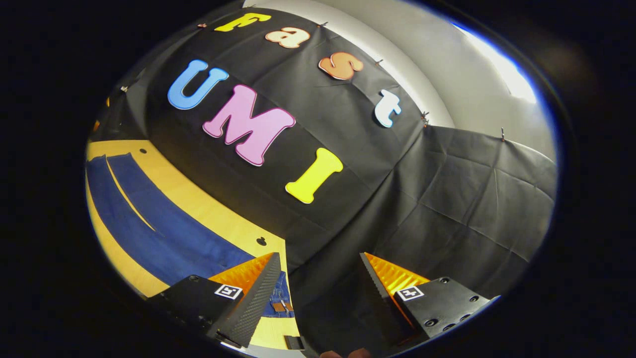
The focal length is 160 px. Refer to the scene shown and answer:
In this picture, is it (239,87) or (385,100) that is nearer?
(239,87)

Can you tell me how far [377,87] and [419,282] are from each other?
45.15 inches

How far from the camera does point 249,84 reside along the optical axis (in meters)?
0.60

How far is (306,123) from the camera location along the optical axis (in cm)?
74.9

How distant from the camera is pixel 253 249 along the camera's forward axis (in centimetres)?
59.3

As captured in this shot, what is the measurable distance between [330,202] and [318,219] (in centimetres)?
13.8

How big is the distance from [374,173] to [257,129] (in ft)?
2.40

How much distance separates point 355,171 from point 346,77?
0.65m

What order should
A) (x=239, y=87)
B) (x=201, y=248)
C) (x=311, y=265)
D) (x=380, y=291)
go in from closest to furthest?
(x=380, y=291)
(x=201, y=248)
(x=239, y=87)
(x=311, y=265)

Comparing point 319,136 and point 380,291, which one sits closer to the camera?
point 380,291

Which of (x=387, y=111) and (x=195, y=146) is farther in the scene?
(x=387, y=111)

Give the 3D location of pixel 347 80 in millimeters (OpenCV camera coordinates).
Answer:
(166, -688, 752)

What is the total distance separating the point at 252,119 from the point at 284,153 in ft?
0.85

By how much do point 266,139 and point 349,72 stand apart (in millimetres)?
679

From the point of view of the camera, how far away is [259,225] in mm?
845

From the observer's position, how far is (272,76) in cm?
61.7

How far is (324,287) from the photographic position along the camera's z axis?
0.71m

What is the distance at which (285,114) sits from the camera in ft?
2.31

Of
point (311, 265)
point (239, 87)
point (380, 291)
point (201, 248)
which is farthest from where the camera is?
point (311, 265)

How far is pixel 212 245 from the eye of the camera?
1.412 feet

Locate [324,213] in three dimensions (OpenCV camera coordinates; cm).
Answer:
(3.4, 20.2, 92.7)

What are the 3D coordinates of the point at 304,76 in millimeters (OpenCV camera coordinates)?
(-74, -633, 665)

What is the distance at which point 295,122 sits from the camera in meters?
0.73
